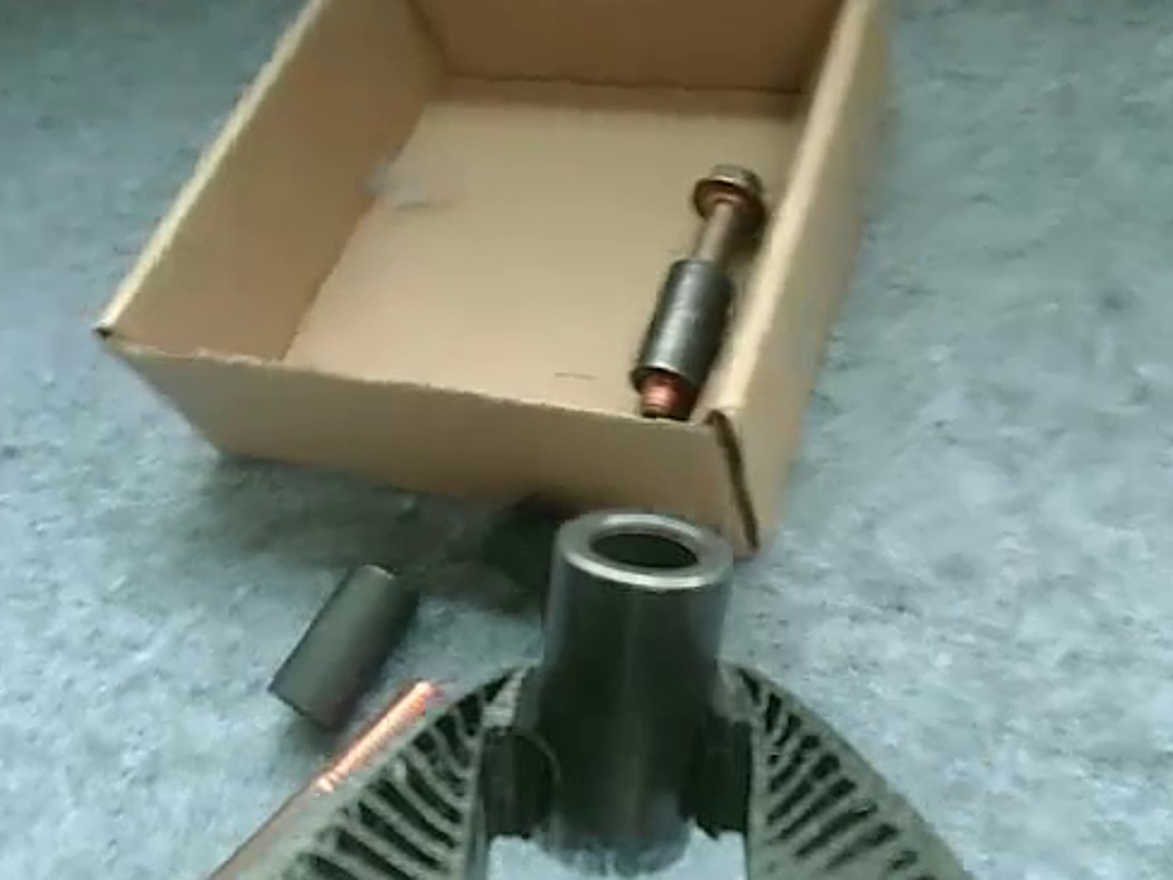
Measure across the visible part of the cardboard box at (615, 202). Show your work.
Actual span ~ 16.0 cm
Opposite edges: (224, 129), (857, 248)
Span in pixels = sqrt((857 - 224)**2 + (248 - 129)**2) = 644 px
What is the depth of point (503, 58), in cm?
33.5
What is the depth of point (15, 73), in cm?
40.5
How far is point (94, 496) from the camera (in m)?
0.28
